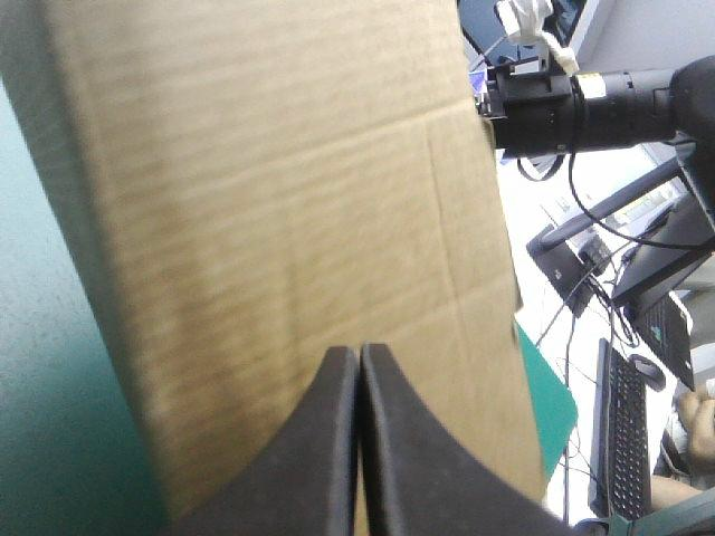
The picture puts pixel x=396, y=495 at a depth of 0.07 m.
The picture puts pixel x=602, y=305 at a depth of 1.16 m.
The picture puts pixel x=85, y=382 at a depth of 0.43 m.
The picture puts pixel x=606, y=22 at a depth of 2.18 m.
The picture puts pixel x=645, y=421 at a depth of 0.95 m.
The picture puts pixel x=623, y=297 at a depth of 1.13 m.
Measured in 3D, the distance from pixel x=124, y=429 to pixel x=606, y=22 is 2.33 m.
